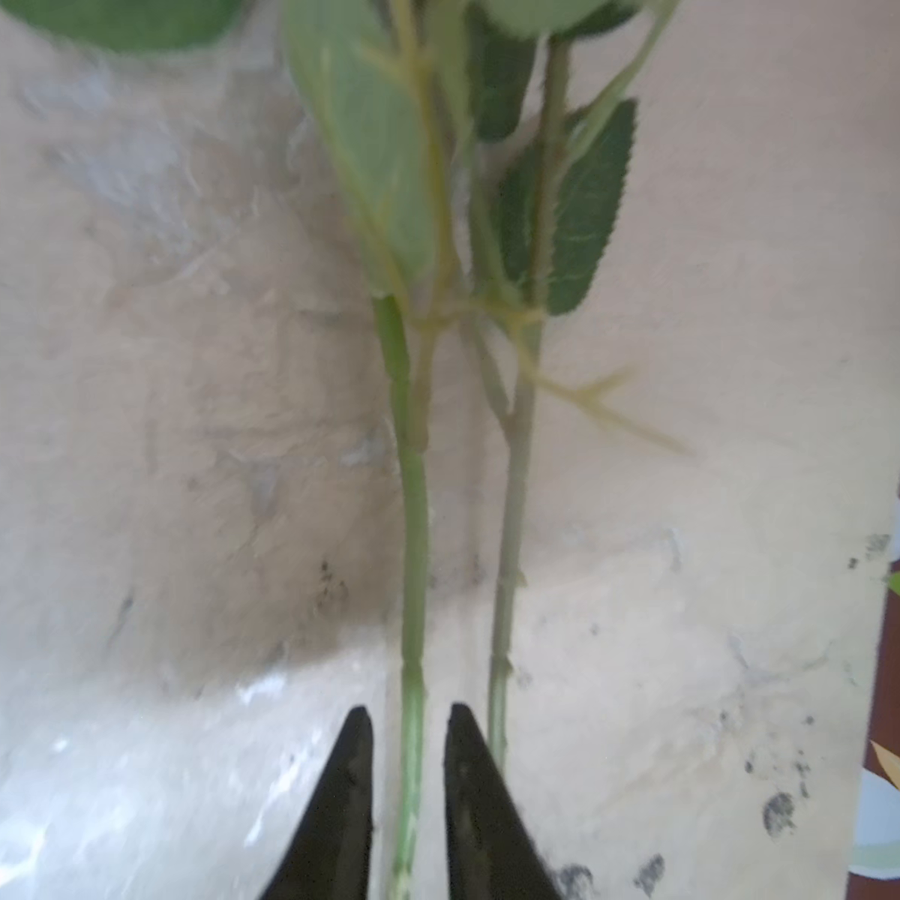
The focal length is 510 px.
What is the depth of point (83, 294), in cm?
8.4
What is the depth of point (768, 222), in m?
0.137
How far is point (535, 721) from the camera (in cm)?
13.2
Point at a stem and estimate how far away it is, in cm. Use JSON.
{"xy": [386, 307], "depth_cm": 10.1}
